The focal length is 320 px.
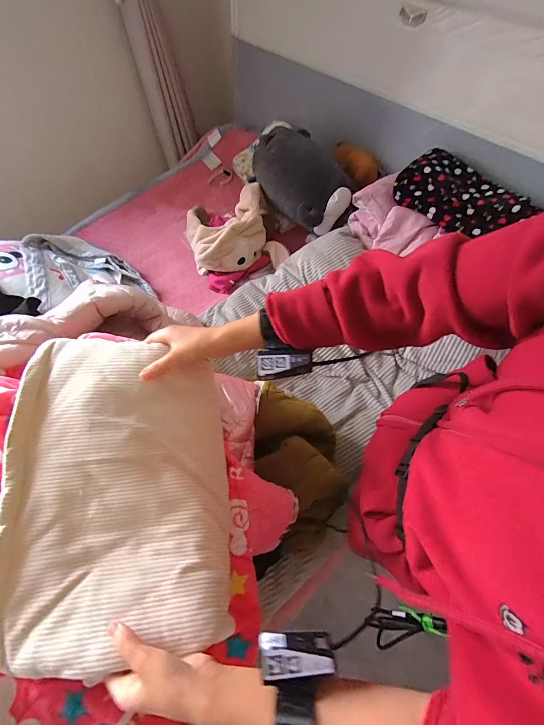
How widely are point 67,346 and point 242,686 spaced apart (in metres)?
0.46

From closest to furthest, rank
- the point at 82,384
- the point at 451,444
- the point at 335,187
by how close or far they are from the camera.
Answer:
the point at 451,444, the point at 82,384, the point at 335,187

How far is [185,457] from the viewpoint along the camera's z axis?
43.5 centimetres

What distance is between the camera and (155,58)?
121.0 centimetres

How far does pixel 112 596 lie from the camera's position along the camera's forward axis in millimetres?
371

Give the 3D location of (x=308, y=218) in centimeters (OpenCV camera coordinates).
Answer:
(12.0, -47.3, 105.7)

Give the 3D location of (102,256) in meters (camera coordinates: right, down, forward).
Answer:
(-0.586, -0.366, 1.116)

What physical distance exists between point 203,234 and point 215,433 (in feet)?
2.62

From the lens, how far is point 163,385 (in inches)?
17.40

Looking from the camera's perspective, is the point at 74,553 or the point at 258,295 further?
the point at 258,295

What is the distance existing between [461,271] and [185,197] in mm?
1251

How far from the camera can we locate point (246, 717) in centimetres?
28.7

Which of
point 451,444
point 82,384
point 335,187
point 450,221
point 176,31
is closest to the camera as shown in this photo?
point 451,444

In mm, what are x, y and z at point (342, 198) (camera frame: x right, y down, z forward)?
(222, -513, 1010)

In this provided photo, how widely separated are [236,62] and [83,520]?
1599 mm

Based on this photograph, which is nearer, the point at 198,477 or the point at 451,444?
the point at 451,444

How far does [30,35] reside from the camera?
1.07 metres

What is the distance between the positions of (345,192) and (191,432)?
896 mm

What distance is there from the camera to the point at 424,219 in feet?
3.04

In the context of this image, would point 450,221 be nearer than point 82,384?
No

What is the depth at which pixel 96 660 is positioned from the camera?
0.34 meters

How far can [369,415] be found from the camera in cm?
85.3

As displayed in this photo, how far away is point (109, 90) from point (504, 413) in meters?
1.70
